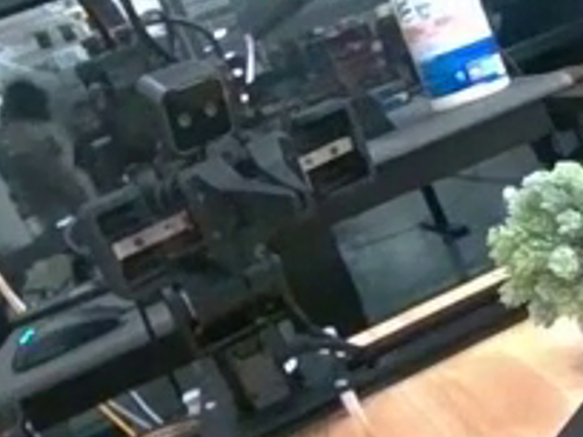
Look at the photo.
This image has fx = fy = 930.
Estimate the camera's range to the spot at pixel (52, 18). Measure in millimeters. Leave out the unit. 3746
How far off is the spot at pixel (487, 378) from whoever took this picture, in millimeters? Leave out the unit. 677
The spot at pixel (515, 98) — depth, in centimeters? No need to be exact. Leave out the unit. 111
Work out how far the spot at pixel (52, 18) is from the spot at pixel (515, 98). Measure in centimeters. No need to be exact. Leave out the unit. 291
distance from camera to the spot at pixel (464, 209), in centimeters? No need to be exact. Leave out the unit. 360
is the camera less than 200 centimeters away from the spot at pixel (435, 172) Yes
